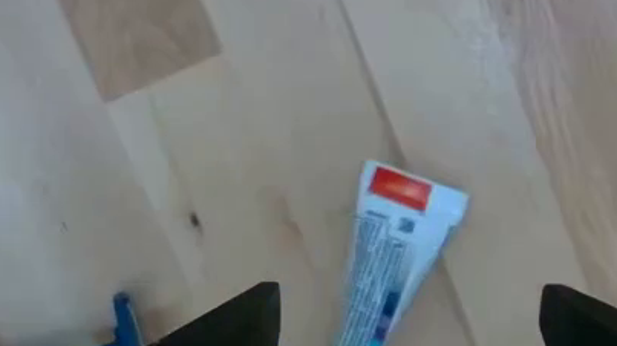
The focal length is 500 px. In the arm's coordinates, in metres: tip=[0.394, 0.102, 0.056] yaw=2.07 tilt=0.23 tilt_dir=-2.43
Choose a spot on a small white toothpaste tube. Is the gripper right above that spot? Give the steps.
Small white toothpaste tube: at (411, 208)
Going straight down, the gripper lands at: (406, 253)
Gap right in the image: about 0.001 m
Gap up in the image: about 0.014 m
Image right, in the arm's axes = (cos(yaw), sin(yaw)) = (cos(2.07), sin(2.07)) = (-0.479, 0.878)
Image up, in the arm's axes = (-sin(yaw), cos(yaw)) = (-0.878, -0.479)
Move = gap right * image right + gap up * image up = 0.001 * (-0.479, 0.878) + 0.014 * (-0.878, -0.479) = (-0.013, -0.006) m
Target = tip + move = (0.394, 0.102) + (-0.013, -0.006) = (0.381, 0.096) m
Distance to move = sqrt((-0.013)^2 + (-0.006)^2) = 0.014 m
Lined up (within 0.02 m)? 0.014 < 0.02, so yes
